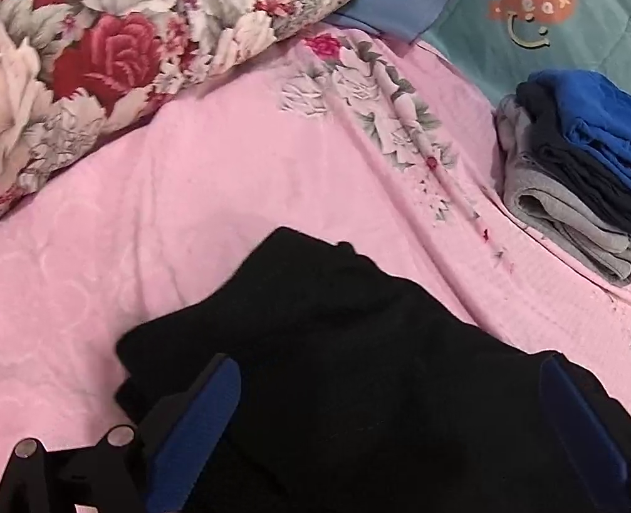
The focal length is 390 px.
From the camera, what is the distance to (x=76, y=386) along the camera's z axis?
0.480 ft

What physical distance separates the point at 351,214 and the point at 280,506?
0.704 feet

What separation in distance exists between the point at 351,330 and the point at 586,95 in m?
0.391

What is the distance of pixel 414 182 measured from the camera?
0.356 metres

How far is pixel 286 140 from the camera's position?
31.1cm

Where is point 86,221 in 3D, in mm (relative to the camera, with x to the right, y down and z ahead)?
(-135, -19, 196)

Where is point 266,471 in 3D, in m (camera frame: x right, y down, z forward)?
(-0.024, 0.088, 0.142)

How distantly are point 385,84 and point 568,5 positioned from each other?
0.348 m

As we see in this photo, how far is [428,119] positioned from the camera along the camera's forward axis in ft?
1.328

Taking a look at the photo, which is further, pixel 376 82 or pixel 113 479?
pixel 376 82

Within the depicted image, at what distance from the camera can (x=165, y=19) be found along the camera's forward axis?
20.2 cm

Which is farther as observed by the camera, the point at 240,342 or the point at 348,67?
the point at 348,67

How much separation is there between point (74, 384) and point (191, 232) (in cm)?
11.3

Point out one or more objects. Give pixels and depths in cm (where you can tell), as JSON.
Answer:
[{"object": "black pants", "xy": [375, 415], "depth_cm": 16.8}, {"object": "pink bedsheet", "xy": [168, 202], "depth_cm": 23.0}, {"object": "floral quilt", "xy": [74, 7]}]

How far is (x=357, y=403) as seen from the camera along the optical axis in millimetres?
168

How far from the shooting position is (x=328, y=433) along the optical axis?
0.157 meters

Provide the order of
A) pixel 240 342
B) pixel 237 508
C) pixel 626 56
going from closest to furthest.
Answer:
pixel 237 508, pixel 240 342, pixel 626 56

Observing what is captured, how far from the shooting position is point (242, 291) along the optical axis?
0.622 ft
